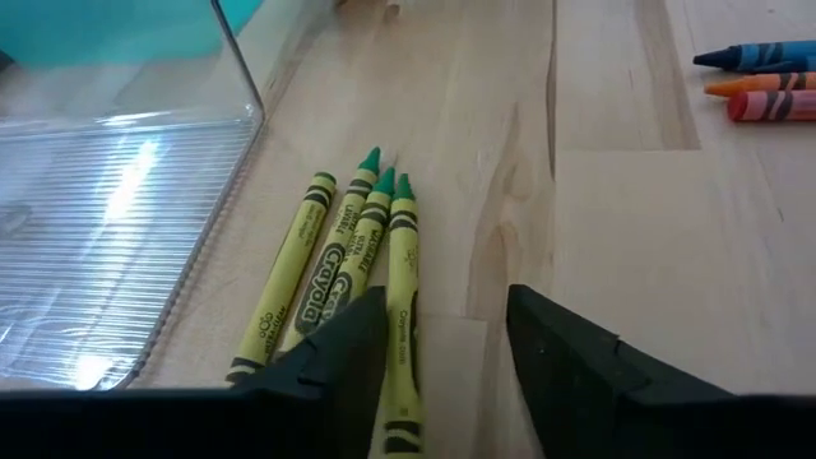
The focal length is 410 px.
(1) What is the lateral distance, with direction, from the gripper tips to the red crayon at (760, 106) (cm)?
Solution: Right: 9.7 centimeters.
(2) is the longer blue crayon at (786, 56) more right than the gripper fingers
(yes/no)
Solution: Yes.
(3) how much do i slide the jaws over and up or down so they're lined up on the orange crayon at (774, 82)
Measure in cm.
Solution: Right: 10.4 centimeters, up: 5.6 centimeters.
(4) What forward distance along the approach axis separates the fingertips from the orange crayon at (774, 82) (cm)?
Solution: 4.1 centimeters.
(5) Along the gripper's pointing direction, how far is the fingertip plane from the longer blue crayon at (786, 56) (cm)?
Solution: 5.0 centimeters.
(6) Along the approach axis only, how far from the fingertips to the red crayon at (760, 106) (cm)?
Solution: 3.6 centimeters.
(7) How far above or below the gripper's pointing line is the longer blue crayon at (786, 56) in the wrist camera image (cm)?
Solution: Up: 6.4 centimeters.
